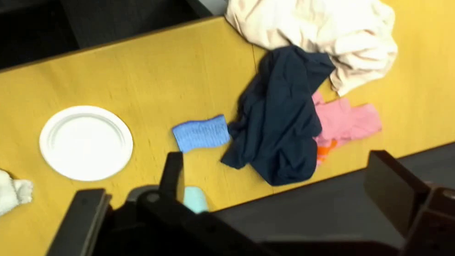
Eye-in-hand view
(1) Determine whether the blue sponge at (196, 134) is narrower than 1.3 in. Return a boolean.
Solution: False
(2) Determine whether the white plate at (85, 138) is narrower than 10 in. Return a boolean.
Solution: True
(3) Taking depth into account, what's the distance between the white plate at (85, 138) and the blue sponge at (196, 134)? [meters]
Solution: In the real scene, the white plate at (85, 138) and the blue sponge at (196, 134) are separated by 0.222 m, point to point.
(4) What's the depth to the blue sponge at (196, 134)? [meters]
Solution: Looking through the camera, the blue sponge at (196, 134) is about 0.684 m away.
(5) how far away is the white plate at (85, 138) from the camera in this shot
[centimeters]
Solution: The camera is separated from the white plate at (85, 138) by 67.0 cm.
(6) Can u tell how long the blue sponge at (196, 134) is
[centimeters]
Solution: At full length, the blue sponge at (196, 134) measures close to 10.5 cm.
